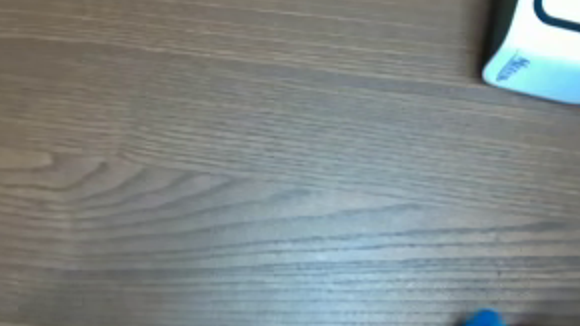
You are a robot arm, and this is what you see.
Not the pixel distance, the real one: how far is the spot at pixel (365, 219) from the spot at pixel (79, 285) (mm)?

approximately 208 millimetres

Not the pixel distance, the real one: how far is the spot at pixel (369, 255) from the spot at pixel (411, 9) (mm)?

approximately 193 millimetres

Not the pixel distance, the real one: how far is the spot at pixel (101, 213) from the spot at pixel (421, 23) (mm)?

approximately 280 millimetres

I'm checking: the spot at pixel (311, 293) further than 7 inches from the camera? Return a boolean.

true

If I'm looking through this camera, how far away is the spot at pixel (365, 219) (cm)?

approximately 47.3 centimetres

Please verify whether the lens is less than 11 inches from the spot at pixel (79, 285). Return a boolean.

false

